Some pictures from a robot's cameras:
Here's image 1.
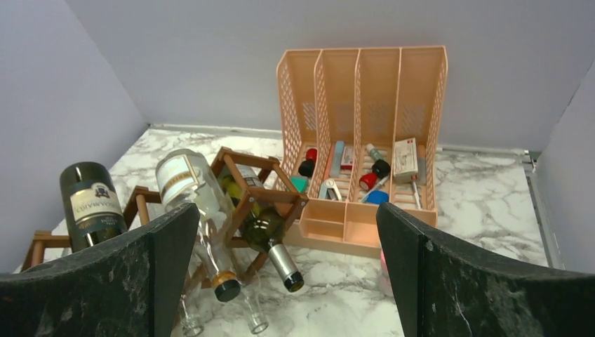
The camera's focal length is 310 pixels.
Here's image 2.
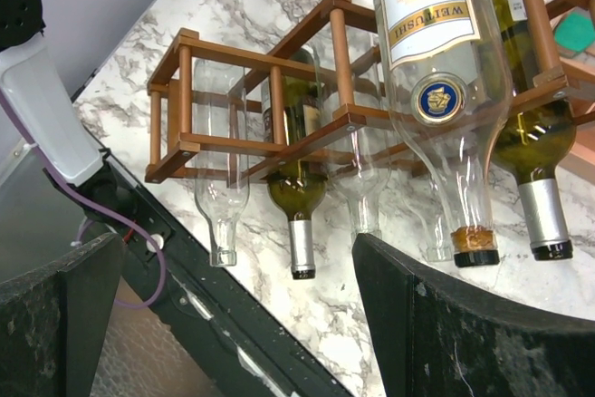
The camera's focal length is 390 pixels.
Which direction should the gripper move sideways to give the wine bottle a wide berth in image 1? Right.
